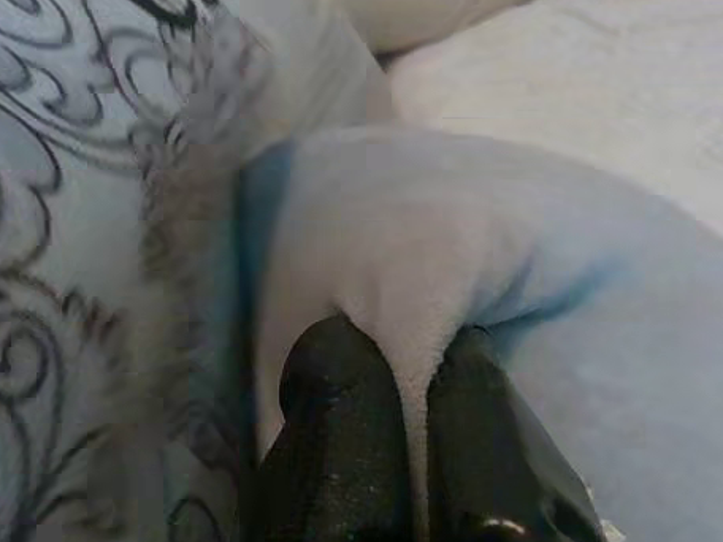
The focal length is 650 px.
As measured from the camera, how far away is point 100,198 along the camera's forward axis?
125mm

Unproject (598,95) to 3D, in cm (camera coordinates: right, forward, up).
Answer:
(23.5, 64.8, 17.3)

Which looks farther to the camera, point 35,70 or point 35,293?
point 35,70

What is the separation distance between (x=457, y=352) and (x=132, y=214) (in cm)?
8.7

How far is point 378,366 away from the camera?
2.97 inches

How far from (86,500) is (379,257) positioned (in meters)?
0.059

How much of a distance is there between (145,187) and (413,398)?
3.79 inches

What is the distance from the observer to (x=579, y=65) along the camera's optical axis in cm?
71.8

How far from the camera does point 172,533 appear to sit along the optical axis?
124 mm

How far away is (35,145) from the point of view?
116 millimetres

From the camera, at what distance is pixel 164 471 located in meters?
0.127

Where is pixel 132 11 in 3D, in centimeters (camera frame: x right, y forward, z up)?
(-6.2, 17.6, 7.1)

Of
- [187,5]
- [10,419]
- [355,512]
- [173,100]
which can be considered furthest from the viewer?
[187,5]

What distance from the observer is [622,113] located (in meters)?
0.605

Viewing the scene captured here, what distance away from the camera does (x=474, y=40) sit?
0.913 meters

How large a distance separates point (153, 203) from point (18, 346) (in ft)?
0.204

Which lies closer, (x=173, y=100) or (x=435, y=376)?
(x=435, y=376)

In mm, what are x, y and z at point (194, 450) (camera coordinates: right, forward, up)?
(-38, 142, -41)

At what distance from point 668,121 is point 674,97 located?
0.135 ft

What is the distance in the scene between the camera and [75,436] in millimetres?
97

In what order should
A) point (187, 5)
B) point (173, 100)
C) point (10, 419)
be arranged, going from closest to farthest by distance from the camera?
point (10, 419) < point (173, 100) < point (187, 5)

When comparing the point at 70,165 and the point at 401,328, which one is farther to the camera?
the point at 70,165

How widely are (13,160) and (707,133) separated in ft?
1.790
